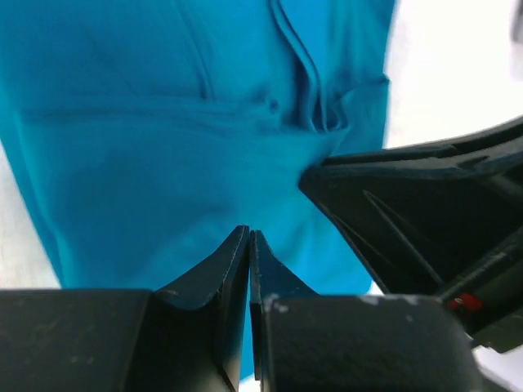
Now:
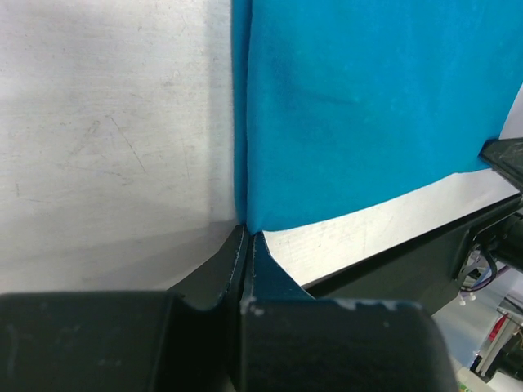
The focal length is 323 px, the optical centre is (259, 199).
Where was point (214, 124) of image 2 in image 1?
out of view
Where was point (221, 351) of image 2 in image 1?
on the gripper
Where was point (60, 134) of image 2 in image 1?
out of view
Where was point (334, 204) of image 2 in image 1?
out of view
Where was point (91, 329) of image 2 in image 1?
on the gripper
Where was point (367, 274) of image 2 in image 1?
out of view
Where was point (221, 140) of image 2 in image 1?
out of view
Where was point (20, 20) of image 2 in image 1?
out of view
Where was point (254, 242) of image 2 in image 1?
on the gripper
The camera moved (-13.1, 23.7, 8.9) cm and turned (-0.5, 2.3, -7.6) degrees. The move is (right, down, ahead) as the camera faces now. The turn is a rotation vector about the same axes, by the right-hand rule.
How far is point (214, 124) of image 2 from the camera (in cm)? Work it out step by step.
In image 1: out of view, so can't triangulate
Estimated depth ≈ 12.0 cm
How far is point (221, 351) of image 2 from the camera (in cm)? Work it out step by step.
In image 1: it moves with the camera, so can't triangulate
Estimated depth ≈ 5.6 cm
